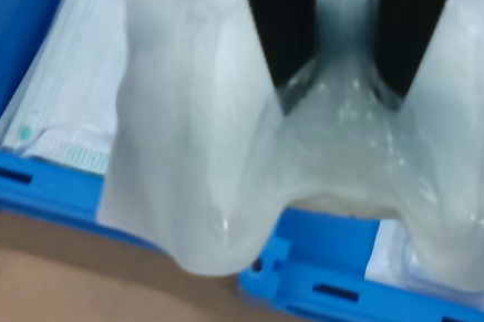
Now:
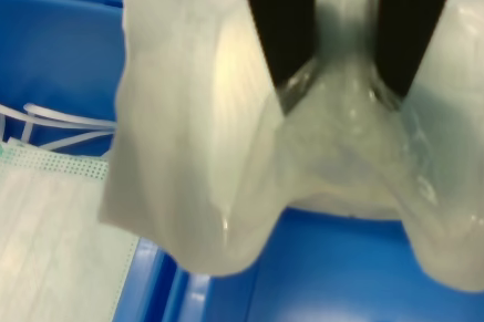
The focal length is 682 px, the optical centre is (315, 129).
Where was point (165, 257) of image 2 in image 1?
out of view
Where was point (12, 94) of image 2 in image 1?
out of view
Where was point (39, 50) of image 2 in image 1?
out of view
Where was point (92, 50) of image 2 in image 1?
out of view
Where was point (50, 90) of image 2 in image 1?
out of view
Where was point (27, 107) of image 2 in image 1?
out of view
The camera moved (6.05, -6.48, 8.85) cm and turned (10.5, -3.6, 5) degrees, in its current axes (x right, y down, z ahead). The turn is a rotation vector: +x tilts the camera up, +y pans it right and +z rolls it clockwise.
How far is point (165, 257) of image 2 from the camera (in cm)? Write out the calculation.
Match in image 1: out of view, so can't triangulate
Depth: about 20.9 cm
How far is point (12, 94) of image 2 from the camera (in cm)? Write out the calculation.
Match in image 1: out of view, so can't triangulate
Depth: about 33.3 cm
